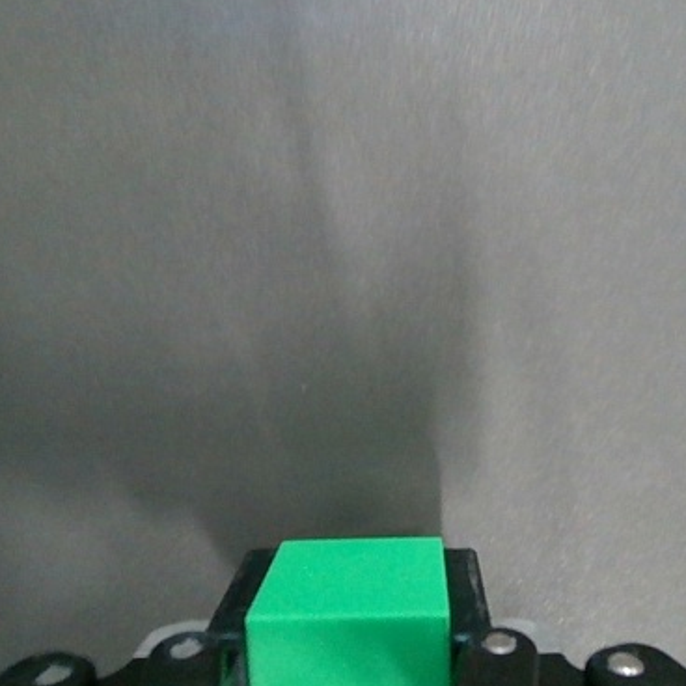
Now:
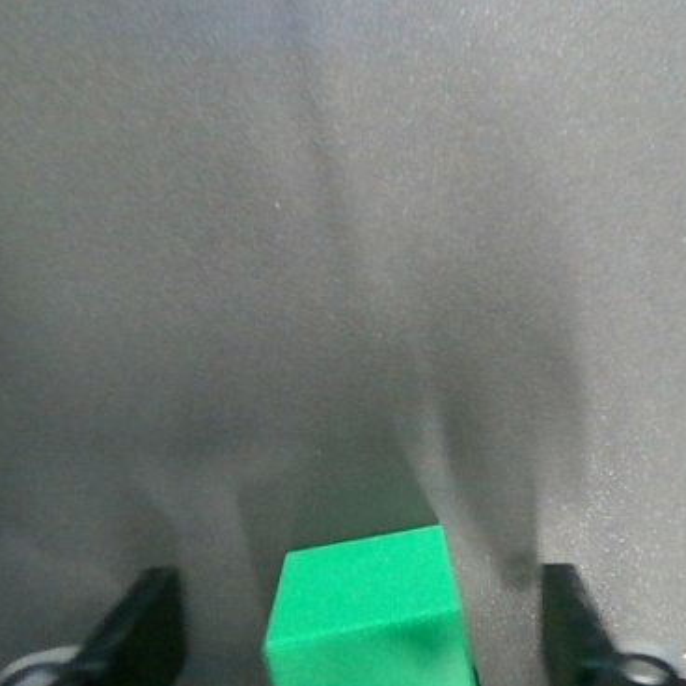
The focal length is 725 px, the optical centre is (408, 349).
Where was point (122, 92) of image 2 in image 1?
[168, 292]
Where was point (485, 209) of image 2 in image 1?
[484, 394]
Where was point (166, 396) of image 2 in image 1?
[199, 550]
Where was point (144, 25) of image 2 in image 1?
[190, 236]
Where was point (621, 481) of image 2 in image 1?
[599, 624]
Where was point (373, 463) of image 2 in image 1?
hidden
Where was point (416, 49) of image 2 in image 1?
[427, 259]
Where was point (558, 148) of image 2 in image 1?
[548, 342]
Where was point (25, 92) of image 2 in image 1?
[83, 291]
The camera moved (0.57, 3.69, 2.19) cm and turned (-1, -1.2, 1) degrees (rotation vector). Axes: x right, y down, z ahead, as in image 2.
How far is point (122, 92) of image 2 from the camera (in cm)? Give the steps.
In image 1: (168, 292)
Lens distortion: small
Corrected for the turn = (168, 292) rotated by (1, 1.2, -1) degrees = (183, 284)
Parallax in y = 284 − 92 = 192 px
Pixels from centre = 284 − 349 = -65 px
Depth = (focal length × move down − pixels from centre × move ahead) ÷ parallax = (725 × 3.69 − (-65) × 2.19) ÷ 192 = (2675.25 − (-142.35)) ÷ 192 = 2817.6 ÷ 192 = 14.7 cm
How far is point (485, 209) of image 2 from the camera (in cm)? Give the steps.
In image 1: (484, 394)
Lens distortion: small
Corrected for the turn = (484, 394) rotated by (1, 1.2, -1) degrees = (500, 380)
Parallax in y = 380 − 209 = 171 px
Pixels from centre = 380 − 349 = 31 px
Depth = (focal length × move down − pixels from centre × move ahead) ÷ parallax = (725 × 3.69 − 31 × 2.19) ÷ 171 = (2675.25 − 67.89) ÷ 171 = 2607.36 ÷ 171 = 15.2 cm
